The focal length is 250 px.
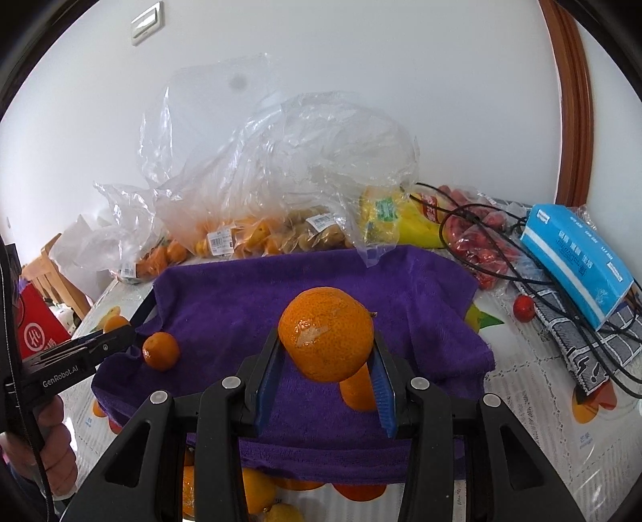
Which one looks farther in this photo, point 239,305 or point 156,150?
point 239,305

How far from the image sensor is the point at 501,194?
36.4cm

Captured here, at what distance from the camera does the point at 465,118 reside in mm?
298

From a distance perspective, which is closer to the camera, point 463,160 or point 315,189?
point 315,189

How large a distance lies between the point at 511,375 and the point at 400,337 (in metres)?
0.11

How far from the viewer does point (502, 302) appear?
210 mm

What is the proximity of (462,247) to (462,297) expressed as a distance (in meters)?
0.07

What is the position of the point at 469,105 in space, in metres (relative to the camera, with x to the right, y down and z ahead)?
(0.235, -0.273, 0.282)

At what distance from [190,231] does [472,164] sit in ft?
1.55

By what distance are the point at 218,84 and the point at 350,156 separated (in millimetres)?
245

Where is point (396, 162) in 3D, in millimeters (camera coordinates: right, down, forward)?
(63, -100, 200)

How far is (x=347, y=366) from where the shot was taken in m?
0.09

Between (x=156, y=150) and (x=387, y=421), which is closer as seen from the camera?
(x=387, y=421)

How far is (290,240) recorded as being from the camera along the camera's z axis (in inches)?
12.67

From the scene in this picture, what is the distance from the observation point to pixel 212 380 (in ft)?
0.62

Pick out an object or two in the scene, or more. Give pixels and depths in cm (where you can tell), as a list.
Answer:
- blue tissue box (578, 261)
- lone red fruit (524, 307): 18.0 cm

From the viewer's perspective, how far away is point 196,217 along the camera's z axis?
303mm

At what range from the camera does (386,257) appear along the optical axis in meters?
0.25
